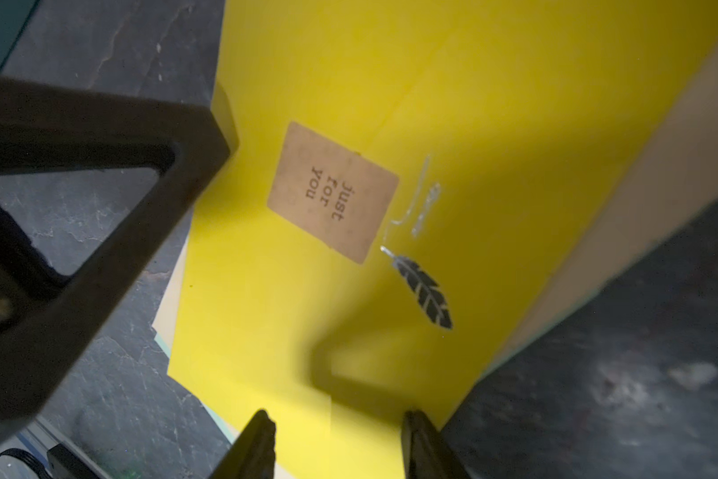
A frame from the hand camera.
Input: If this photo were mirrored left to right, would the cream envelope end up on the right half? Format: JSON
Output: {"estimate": "no"}
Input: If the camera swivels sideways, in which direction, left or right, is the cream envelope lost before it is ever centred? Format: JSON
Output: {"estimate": "left"}
